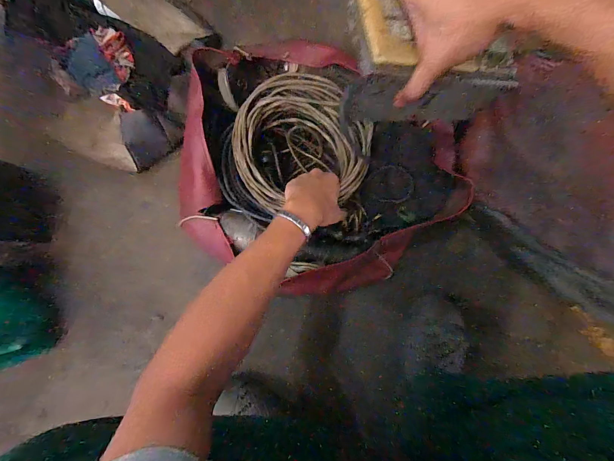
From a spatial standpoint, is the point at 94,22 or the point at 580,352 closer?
the point at 580,352

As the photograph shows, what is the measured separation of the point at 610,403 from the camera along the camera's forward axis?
0.212 metres

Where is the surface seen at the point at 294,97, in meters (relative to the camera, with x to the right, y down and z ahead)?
(-0.022, -0.231, 0.500)

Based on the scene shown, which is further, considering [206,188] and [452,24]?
[206,188]

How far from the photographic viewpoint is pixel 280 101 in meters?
0.498

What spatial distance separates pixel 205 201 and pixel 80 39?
0.474 metres

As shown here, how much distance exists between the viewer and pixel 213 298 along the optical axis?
290 mm

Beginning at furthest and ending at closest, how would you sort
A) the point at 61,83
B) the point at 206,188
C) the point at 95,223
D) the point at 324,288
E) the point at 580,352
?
the point at 95,223 → the point at 61,83 → the point at 206,188 → the point at 324,288 → the point at 580,352

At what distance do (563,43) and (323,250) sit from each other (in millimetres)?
364

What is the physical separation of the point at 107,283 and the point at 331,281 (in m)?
0.623

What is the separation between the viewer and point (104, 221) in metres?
0.746

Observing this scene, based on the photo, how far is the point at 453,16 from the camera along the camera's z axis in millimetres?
259

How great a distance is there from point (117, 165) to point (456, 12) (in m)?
0.643

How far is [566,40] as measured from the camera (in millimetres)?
222

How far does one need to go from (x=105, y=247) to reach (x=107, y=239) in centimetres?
2.3

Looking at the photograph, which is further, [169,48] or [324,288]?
[169,48]

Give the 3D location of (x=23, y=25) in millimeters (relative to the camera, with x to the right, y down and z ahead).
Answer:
(-592, -428, 601)

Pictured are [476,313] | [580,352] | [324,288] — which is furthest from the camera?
[324,288]

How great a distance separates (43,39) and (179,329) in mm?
724

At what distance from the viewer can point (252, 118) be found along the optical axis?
49.9cm

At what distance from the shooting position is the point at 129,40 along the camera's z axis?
0.621 metres

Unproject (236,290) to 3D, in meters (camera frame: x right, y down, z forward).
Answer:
(-0.072, 0.061, 0.294)

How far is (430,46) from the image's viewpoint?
27.8 centimetres
